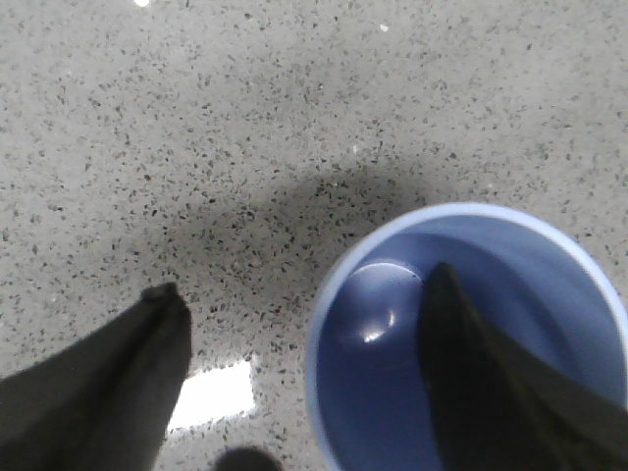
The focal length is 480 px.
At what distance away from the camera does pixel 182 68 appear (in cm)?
22.3

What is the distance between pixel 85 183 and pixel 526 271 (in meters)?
0.182

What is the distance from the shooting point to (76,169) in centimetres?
21.6

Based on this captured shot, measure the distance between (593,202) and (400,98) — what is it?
0.333ft

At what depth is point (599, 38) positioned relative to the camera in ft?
0.769

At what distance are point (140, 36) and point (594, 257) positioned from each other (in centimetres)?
23.2

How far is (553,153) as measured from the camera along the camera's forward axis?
0.227m

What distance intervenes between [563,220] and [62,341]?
23.0cm

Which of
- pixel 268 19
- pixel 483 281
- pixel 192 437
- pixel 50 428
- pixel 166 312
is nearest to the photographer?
pixel 50 428

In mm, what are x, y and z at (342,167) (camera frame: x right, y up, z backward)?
(13, 21, -222)

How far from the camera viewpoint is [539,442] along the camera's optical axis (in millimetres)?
72

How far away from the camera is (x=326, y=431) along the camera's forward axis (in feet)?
0.363

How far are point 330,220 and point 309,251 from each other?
0.67 inches

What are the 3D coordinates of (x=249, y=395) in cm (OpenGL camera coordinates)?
(-2.8, -7.9, -21.0)

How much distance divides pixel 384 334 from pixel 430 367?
93mm

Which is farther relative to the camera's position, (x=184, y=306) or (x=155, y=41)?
(x=155, y=41)

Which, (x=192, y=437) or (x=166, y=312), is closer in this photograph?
(x=166, y=312)

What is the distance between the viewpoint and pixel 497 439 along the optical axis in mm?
83

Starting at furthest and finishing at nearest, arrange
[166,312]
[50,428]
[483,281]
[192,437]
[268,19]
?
[268,19] > [192,437] > [483,281] > [166,312] > [50,428]

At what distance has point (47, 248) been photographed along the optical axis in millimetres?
212

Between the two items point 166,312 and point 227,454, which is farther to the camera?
point 227,454

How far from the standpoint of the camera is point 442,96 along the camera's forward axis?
0.227 metres

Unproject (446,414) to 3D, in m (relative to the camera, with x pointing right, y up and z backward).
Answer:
(0.028, -0.043, -0.103)
